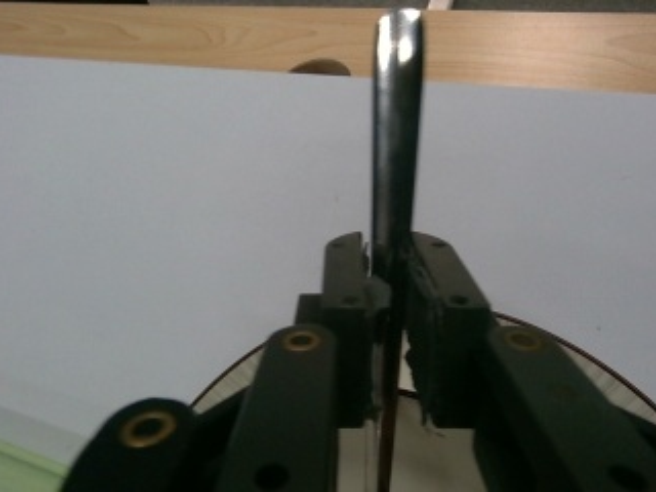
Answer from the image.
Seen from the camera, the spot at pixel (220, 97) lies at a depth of 28.4 cm.
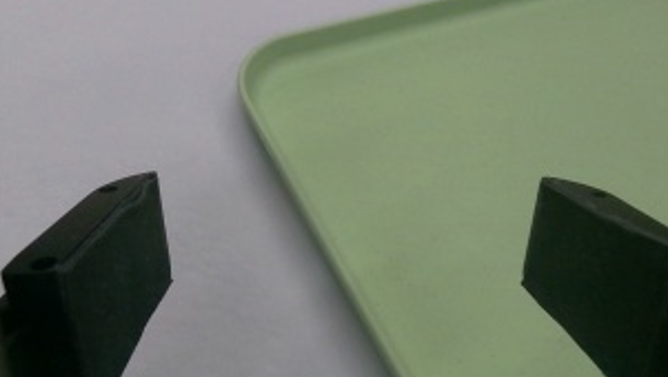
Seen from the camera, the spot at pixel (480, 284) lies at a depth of 17.6 cm.
